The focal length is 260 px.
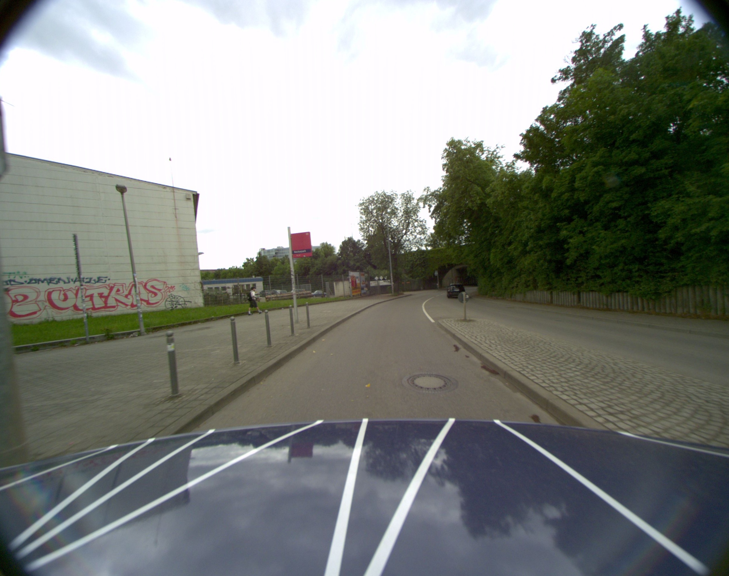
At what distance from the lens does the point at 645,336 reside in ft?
23.6

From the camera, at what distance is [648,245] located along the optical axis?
30.8 ft

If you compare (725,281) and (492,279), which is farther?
(492,279)

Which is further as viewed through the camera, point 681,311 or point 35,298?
point 35,298

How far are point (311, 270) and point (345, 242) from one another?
33.9 feet

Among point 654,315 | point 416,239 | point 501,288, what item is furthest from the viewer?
point 416,239

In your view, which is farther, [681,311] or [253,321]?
[253,321]

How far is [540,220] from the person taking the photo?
13.1 m

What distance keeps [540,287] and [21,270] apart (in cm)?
3025

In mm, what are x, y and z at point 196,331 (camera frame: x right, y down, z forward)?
(-7845, 1860, 11841)

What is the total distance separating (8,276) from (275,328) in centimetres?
1637

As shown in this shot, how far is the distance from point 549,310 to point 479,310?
3.31 metres

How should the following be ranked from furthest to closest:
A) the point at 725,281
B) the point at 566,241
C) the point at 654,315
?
the point at 566,241, the point at 654,315, the point at 725,281

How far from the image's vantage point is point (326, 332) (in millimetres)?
8825

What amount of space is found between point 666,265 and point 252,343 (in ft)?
46.8

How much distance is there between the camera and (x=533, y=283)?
1678cm

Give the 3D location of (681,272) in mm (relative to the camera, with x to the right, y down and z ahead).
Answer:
(10757, -607, 8725)

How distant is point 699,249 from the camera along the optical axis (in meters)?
7.74

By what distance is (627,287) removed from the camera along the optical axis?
10.6m

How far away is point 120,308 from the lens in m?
16.5

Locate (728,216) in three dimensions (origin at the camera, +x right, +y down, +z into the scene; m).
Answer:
(9.45, -1.93, 6.68)

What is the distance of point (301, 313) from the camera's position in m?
15.6

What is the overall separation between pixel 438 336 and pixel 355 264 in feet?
151
